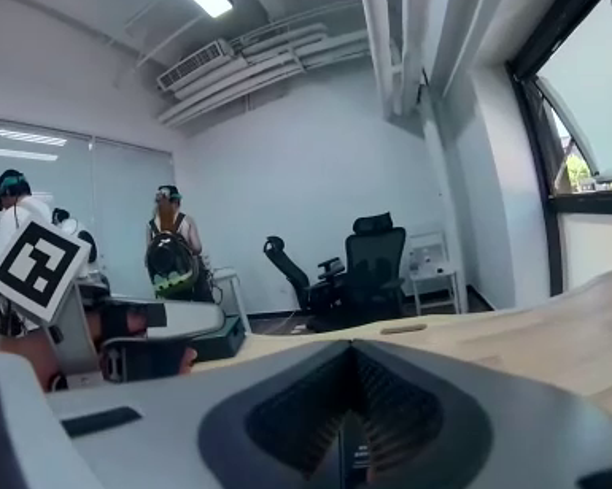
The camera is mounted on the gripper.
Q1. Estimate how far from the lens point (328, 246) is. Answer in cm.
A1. Depth: 249.5 cm.

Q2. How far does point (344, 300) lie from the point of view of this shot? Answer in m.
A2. It's about 1.843 m away.

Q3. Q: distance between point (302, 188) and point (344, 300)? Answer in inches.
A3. roughly 50.4 in

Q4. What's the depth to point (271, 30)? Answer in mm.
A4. Approximately 1923 mm.

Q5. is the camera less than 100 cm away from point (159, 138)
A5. Nope

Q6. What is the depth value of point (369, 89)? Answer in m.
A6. Approximately 2.127 m.

